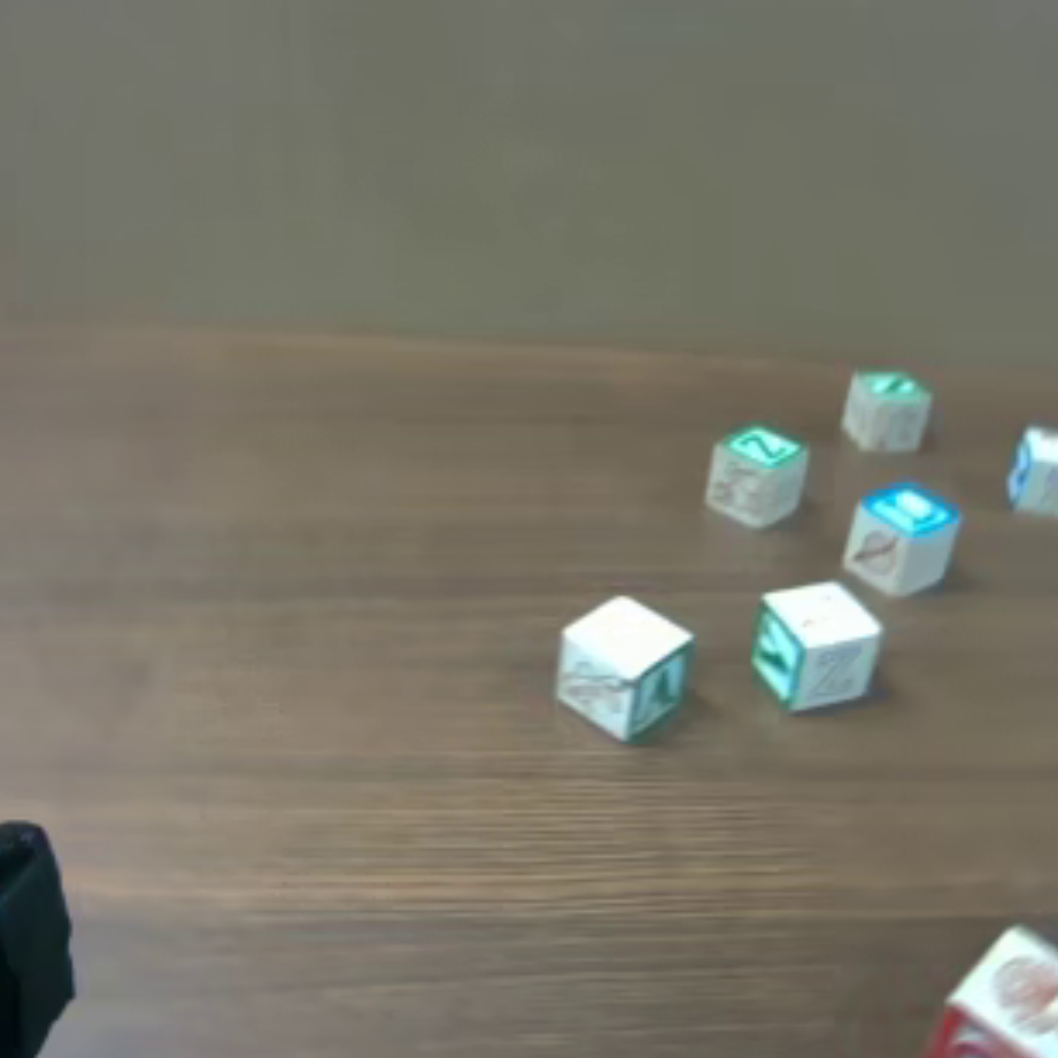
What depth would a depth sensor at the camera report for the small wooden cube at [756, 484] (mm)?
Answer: Roughly 467 mm from the viewpoint.
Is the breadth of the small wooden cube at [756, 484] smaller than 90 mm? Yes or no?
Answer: Yes
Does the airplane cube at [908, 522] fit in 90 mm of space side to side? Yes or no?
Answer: Yes
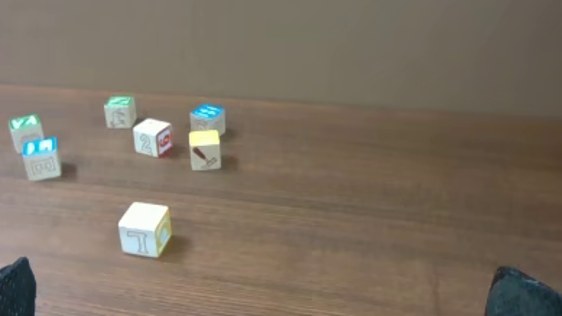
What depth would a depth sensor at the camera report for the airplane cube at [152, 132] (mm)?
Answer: Roughly 499 mm from the viewpoint.
